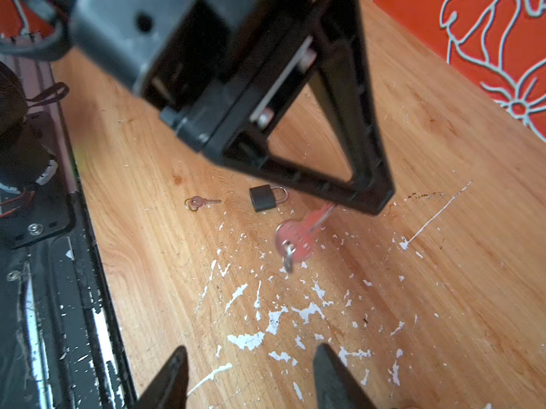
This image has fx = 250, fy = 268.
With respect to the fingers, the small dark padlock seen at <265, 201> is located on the right.
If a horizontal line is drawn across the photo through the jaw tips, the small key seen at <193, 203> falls above it.
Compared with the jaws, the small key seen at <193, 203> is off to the left.
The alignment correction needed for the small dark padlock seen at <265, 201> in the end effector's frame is 1.9cm to the right and 4.5cm down.
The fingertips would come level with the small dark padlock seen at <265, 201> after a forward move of 24.0cm.
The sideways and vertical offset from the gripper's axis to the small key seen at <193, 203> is 7.6cm to the left and 4.8cm down.
